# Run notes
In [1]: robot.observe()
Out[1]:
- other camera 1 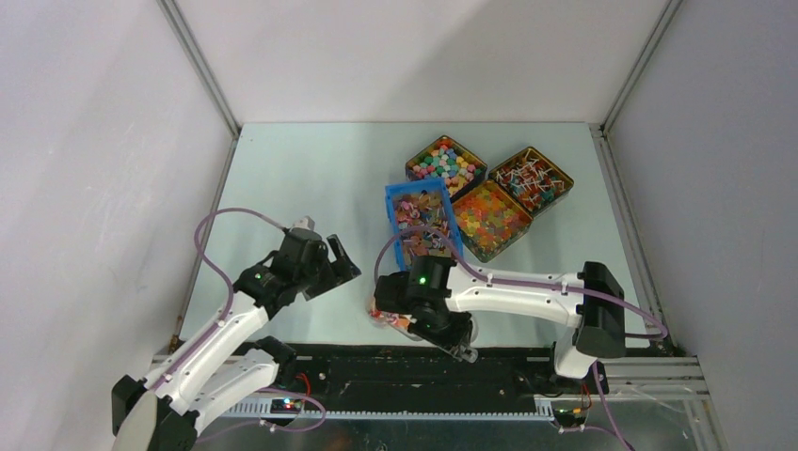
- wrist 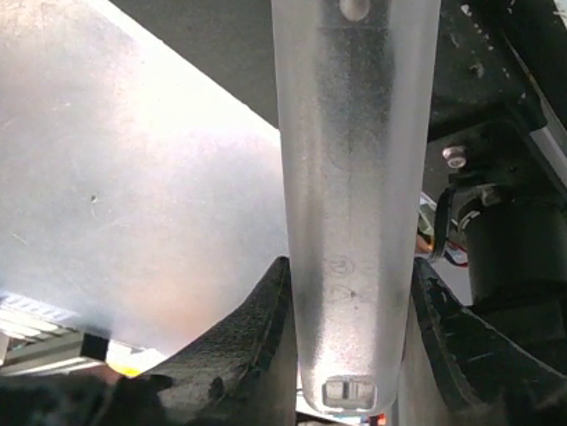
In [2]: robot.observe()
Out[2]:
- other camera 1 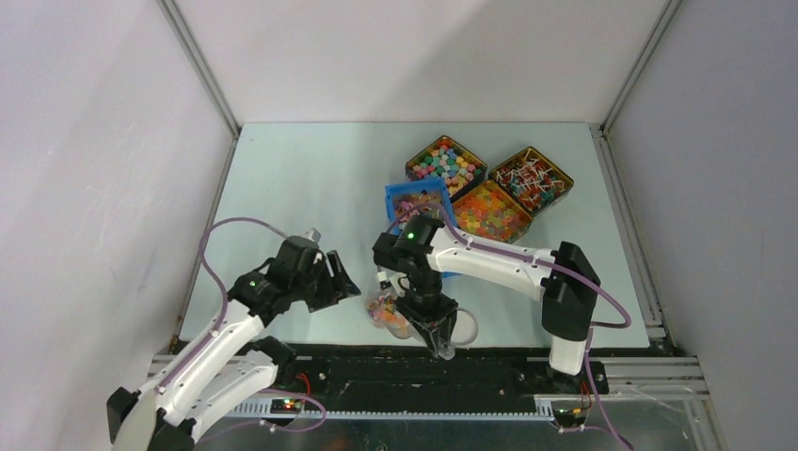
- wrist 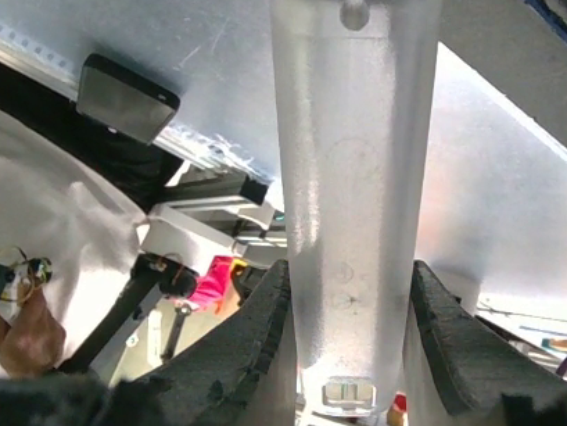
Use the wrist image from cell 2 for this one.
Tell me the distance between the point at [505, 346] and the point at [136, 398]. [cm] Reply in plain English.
6.0 centimeters

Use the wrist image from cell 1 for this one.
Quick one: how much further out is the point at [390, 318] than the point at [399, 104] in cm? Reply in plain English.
by 2.9 centimeters

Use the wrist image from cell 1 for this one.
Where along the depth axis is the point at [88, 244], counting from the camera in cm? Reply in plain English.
About 45.5 centimeters from the camera.

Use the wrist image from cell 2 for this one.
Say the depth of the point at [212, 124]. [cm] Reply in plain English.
Around 55.2 centimeters.

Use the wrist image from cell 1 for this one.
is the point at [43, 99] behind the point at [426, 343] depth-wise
Yes

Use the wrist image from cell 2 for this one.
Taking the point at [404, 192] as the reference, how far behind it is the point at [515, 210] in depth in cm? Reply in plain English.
Depth difference is 36.7 centimeters.

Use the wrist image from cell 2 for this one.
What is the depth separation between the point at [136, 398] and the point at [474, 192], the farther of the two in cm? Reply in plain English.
Approximately 42.4 centimeters.

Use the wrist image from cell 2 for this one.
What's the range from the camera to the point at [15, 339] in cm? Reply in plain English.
About 87.4 centimeters.

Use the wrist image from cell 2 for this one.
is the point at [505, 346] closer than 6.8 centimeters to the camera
No

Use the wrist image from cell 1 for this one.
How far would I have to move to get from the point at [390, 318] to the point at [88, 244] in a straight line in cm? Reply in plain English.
Roughly 37.2 centimeters.

